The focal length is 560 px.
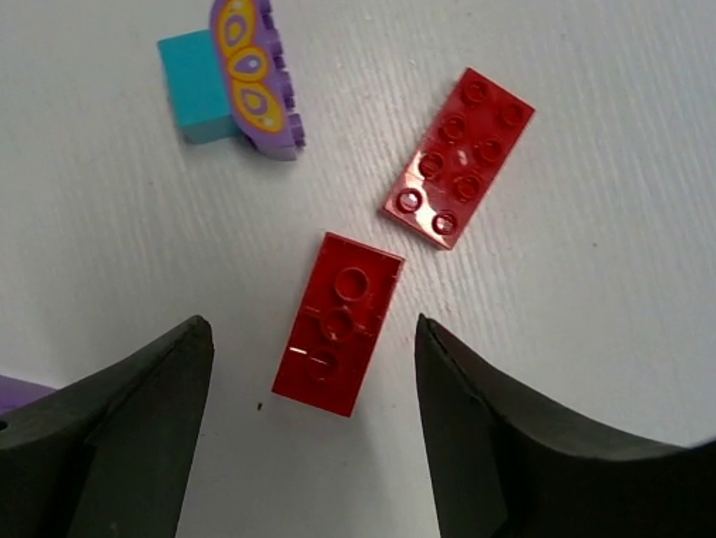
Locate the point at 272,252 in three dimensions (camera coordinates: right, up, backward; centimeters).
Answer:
(-3.5, 0.7, -22.7)

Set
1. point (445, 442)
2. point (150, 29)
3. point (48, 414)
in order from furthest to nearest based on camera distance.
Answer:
point (150, 29), point (445, 442), point (48, 414)

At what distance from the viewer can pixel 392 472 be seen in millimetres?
234

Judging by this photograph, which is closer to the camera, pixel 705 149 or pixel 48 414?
pixel 48 414

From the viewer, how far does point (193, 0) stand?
22.1cm

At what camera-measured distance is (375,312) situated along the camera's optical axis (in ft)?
0.69

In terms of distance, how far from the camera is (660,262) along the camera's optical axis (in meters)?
0.24

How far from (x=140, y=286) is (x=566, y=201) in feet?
0.59

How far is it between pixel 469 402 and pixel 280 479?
0.16 m

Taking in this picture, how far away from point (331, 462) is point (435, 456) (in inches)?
4.59

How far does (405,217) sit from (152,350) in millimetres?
122

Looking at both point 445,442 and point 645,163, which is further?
point 645,163

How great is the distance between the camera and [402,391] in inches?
9.18

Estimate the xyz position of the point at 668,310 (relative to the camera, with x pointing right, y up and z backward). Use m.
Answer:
(0.133, -0.018, -0.241)

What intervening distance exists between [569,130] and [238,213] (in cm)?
14.2

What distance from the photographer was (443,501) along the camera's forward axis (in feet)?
0.39

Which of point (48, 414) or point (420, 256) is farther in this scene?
point (420, 256)

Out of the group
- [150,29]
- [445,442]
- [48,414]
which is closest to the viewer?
[48,414]

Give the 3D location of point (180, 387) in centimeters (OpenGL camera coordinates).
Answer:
(-3.9, -2.6, -11.9)

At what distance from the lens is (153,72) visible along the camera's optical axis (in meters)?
0.22

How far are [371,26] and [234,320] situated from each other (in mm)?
134

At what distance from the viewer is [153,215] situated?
22.3cm

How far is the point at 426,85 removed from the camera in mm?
230
